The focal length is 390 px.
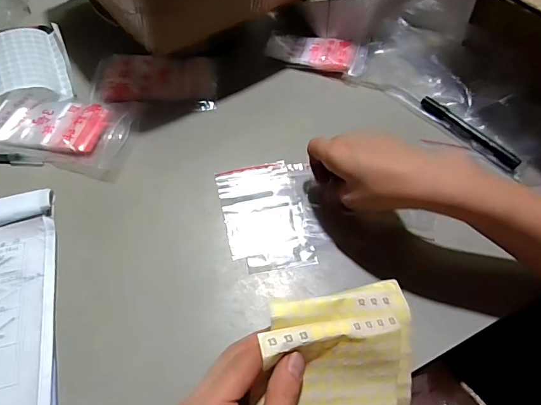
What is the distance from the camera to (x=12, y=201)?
38.7 centimetres

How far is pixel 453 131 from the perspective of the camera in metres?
0.476

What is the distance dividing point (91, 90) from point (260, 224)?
29.9 centimetres

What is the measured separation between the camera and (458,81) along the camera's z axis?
0.497 meters

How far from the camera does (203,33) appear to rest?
1.474 ft

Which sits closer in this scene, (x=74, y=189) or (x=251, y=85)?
(x=74, y=189)

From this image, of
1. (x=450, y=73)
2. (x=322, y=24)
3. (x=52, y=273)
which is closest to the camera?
(x=52, y=273)

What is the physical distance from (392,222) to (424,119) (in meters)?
0.156

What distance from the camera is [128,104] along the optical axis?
1.543ft

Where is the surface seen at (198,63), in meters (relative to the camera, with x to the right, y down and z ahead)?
(-0.101, -0.194, 0.529)

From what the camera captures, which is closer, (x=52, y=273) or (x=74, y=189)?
(x=52, y=273)

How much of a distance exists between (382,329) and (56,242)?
1.027 feet

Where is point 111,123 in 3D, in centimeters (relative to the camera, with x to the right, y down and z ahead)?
(-19.3, -9.6, 45.8)

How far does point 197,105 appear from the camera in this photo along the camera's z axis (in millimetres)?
489

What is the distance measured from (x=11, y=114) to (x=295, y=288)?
39.3cm

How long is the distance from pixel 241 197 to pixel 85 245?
0.544ft

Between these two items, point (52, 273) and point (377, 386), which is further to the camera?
point (52, 273)

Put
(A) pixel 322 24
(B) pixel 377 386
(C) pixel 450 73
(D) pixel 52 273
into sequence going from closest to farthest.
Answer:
(B) pixel 377 386, (D) pixel 52 273, (C) pixel 450 73, (A) pixel 322 24

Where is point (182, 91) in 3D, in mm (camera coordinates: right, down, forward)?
(-115, -144, 493)

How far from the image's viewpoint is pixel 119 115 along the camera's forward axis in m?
0.465

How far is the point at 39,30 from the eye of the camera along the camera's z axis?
0.525 metres

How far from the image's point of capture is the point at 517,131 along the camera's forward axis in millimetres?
463

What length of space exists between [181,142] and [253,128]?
9.1 cm
